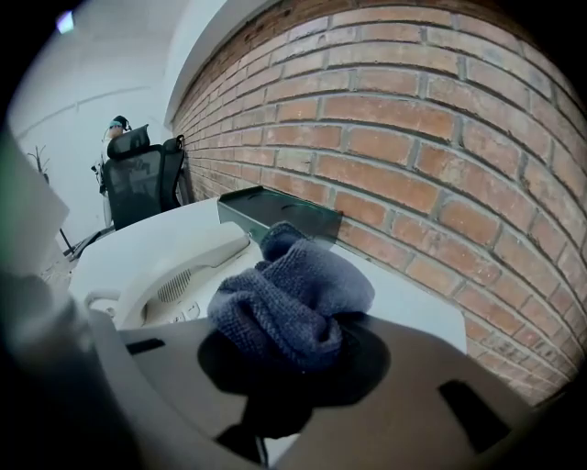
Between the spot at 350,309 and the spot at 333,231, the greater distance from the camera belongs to the spot at 333,231.
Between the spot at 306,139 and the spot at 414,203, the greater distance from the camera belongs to the spot at 306,139.
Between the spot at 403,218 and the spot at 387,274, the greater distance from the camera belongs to the spot at 387,274.
